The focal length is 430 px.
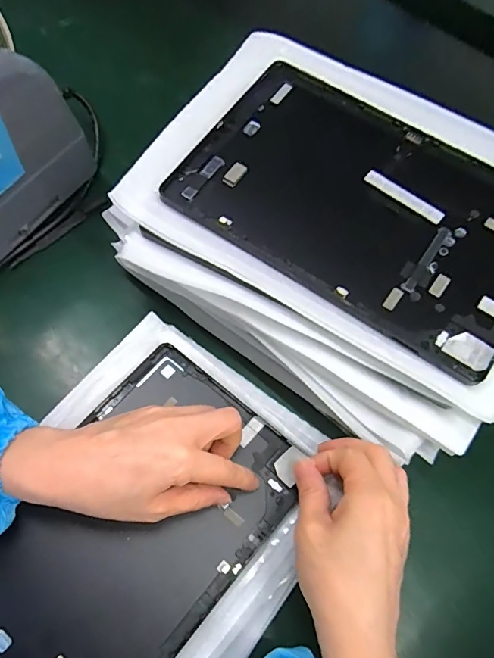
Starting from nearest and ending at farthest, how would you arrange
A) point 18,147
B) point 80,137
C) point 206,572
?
point 206,572 → point 18,147 → point 80,137

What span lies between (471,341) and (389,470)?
0.315 feet

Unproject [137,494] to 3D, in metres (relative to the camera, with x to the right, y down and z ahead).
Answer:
(-0.066, 0.100, 0.239)

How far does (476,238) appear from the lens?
1.068 feet

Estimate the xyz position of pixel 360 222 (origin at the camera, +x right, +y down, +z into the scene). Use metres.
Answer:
(0.077, -0.070, 0.325)

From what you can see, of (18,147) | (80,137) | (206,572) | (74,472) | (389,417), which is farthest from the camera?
(80,137)

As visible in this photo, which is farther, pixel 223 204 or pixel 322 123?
pixel 322 123

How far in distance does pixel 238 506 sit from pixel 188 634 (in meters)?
0.088

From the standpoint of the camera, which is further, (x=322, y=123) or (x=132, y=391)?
(x=322, y=123)

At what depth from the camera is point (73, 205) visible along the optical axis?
409mm

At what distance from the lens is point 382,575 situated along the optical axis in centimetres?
22.2

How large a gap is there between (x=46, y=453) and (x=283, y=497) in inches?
6.50

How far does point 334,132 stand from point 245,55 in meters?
0.102

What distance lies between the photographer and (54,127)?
355mm

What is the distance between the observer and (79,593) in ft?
0.829

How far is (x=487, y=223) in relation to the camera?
0.331 metres

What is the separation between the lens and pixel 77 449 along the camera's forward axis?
0.794 feet

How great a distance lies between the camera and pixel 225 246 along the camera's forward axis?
30.5cm

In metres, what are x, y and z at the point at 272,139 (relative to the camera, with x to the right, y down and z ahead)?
(0.016, -0.135, 0.351)

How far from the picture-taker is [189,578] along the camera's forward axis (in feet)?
0.863

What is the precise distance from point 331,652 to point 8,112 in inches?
15.77

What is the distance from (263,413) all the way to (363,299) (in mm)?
107

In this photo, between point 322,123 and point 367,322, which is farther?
point 322,123
